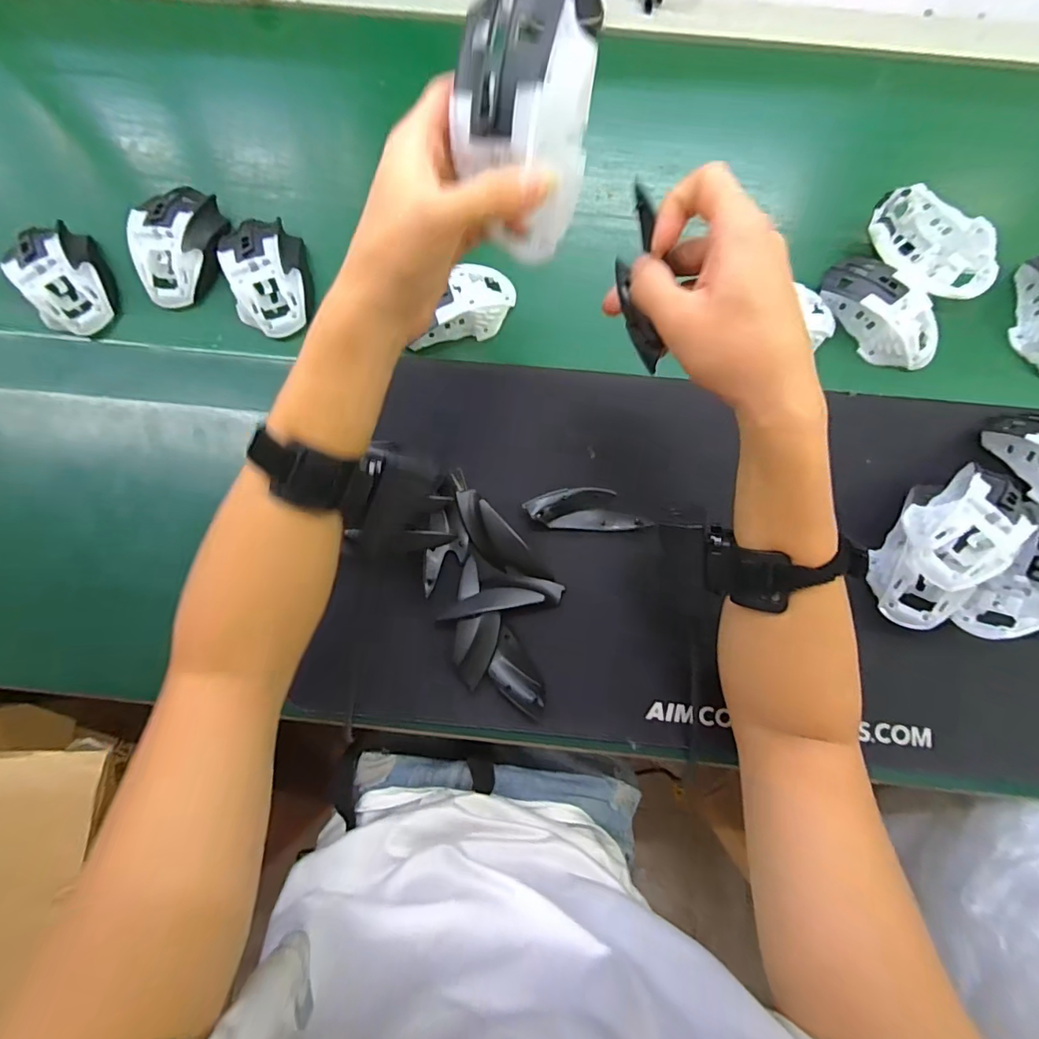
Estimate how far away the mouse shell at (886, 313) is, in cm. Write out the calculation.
Endpoints: (850, 258), (922, 368)
Actual size ≈ 11.4 cm
Size in the image = √((922 − 850)² + (368 − 258)²) = 131 px
Focal length ≈ 500 px
Depth = focal length × actual size / size in the image = 500 × 11.4 / 131 = 43.5 cm
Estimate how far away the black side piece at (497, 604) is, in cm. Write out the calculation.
Endpoints: (435, 618), (545, 597)
Actual size ≈ 8.7 cm
Size in the image = √((545 − 435)² + (618 − 597)²) = 112 px
Depth = focal length × actual size / size in the image = 500 × 8.7 / 112 = 38.8 cm
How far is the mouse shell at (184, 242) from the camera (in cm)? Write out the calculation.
Endpoints: (180, 187), (179, 310)
Actual size ≈ 11.2 cm
Size in the image = √((180 − 179)² + (310 − 187)²) = 123 px
Depth = focal length × actual size / size in the image = 500 × 11.2 / 123 = 45.5 cm
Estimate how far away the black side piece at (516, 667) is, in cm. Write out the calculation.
Endpoints: (497, 641), (541, 715)
Actual size ≈ 6.7 cm
Size in the image = √((541 − 497)² + (715 − 641)²) = 86 px
Depth = focal length × actual size / size in the image = 500 × 6.7 / 86 = 39.0 cm
